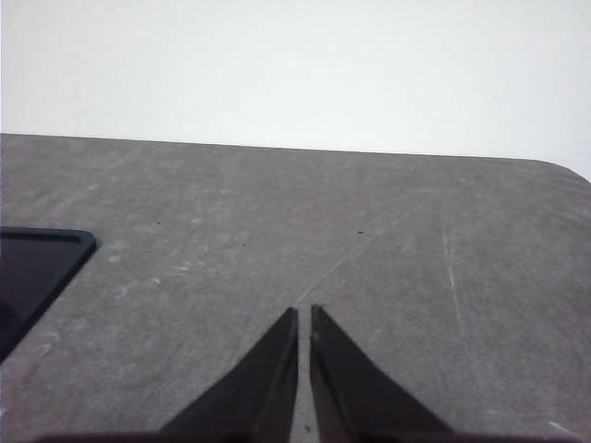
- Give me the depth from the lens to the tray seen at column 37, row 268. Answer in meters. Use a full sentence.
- The tray seen at column 37, row 268 has a depth from the camera of 0.373 meters.
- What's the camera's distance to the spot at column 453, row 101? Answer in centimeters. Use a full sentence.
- From where the picture was taken, the spot at column 453, row 101 is about 67.4 centimeters away.
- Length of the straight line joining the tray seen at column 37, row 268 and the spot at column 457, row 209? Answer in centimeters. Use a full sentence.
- Measured point to point, the tray seen at column 37, row 268 and the spot at column 457, row 209 are 46.6 centimeters apart.
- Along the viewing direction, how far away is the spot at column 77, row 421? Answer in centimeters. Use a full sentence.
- The spot at column 77, row 421 sits 24.8 centimeters from the camera.
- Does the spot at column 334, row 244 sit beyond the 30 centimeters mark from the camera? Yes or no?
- Yes
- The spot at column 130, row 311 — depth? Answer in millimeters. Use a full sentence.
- The spot at column 130, row 311 sits 335 millimeters from the camera.
